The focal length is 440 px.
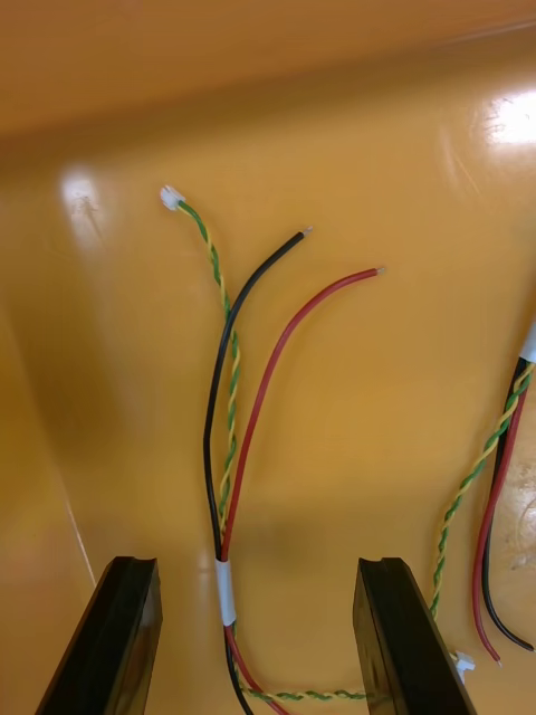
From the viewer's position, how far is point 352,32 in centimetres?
9.2

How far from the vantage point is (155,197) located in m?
0.11

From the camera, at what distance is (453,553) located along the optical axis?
132mm

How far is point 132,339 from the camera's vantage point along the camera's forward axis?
0.395ft

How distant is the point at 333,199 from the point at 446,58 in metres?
0.04

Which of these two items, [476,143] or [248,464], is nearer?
[476,143]

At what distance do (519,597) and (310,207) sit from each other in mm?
133

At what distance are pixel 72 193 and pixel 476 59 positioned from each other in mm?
101

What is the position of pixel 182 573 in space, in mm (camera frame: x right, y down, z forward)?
(-24, 69, 140)

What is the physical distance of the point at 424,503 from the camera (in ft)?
0.42

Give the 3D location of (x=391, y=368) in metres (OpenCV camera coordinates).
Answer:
(0.036, 0.003, 0.118)

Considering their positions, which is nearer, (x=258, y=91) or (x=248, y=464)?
(x=258, y=91)

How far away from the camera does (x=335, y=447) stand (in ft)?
0.41

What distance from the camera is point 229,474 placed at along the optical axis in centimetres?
13.0

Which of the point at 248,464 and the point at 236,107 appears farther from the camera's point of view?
the point at 248,464

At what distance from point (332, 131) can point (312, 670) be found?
165 millimetres

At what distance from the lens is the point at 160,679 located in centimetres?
15.2

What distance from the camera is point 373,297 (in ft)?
0.37

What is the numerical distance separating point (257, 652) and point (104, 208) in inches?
5.77

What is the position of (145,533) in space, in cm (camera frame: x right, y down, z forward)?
(-3.5, 5.5, 13.6)

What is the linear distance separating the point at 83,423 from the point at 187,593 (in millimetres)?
65
